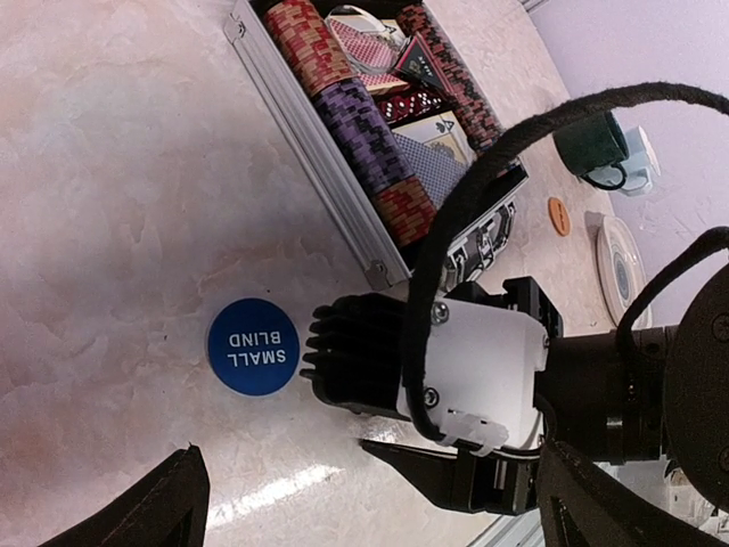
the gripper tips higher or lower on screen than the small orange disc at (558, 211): lower
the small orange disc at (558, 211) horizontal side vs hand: right
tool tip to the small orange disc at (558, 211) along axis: 36.7 centimeters
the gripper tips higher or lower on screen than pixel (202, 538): higher
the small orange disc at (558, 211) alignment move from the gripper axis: right 23.2 centimeters; down 4.0 centimeters
